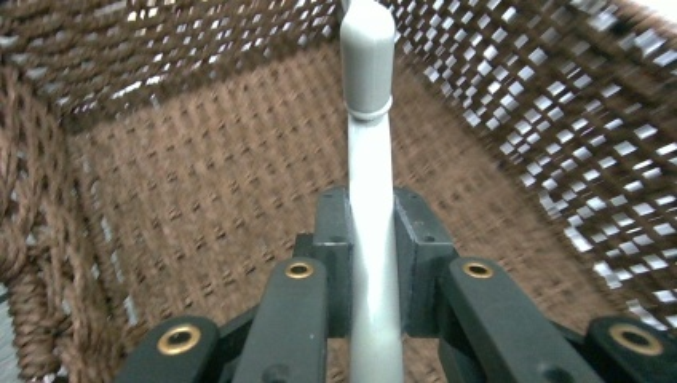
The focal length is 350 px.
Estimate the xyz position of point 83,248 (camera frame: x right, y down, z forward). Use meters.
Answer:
(-0.125, 0.028, 0.169)

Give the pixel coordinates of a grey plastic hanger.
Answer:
(371,209)

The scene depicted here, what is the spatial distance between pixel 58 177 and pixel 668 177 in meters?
0.291

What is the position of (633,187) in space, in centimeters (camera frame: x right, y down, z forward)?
(14.0, -0.2, 16.3)

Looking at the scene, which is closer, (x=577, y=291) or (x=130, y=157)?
(x=577, y=291)

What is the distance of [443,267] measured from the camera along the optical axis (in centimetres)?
7.7

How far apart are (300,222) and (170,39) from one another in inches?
5.98

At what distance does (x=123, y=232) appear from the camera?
0.197 meters

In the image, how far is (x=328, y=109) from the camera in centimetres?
24.8

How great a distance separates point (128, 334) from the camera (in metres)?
0.170

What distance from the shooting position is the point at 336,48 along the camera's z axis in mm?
280

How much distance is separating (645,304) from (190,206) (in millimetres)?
256

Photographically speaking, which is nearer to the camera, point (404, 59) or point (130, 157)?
point (130, 157)

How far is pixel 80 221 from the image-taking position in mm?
185

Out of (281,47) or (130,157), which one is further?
(281,47)

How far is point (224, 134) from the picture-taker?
0.767 feet

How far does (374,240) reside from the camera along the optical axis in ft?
0.302

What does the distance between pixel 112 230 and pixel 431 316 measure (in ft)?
0.629
